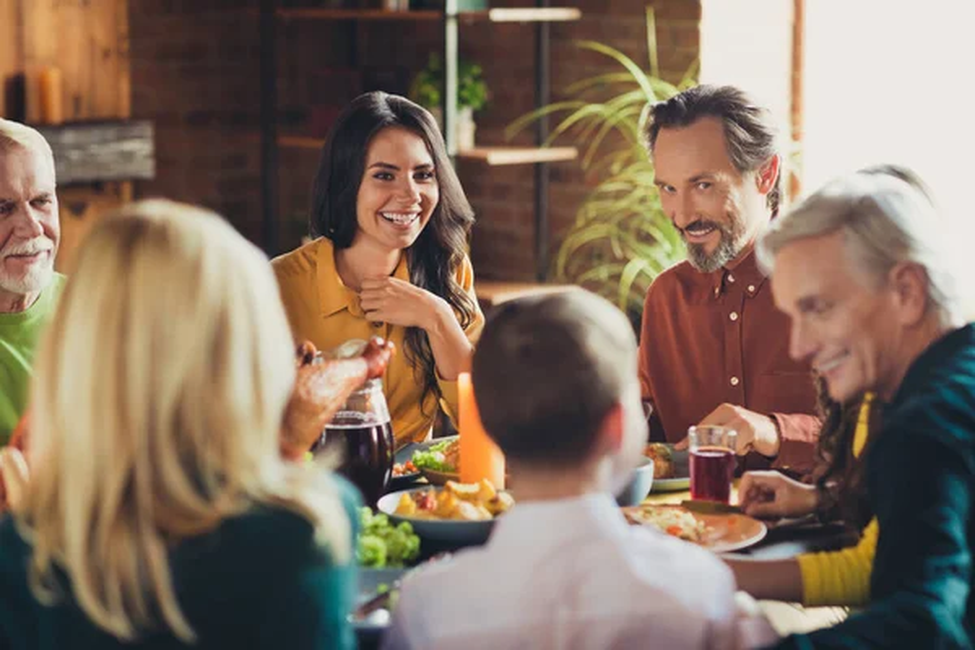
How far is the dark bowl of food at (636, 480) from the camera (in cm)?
214.6
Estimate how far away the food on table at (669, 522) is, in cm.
201.4
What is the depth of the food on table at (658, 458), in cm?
233.2
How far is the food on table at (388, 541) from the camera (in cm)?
189.8
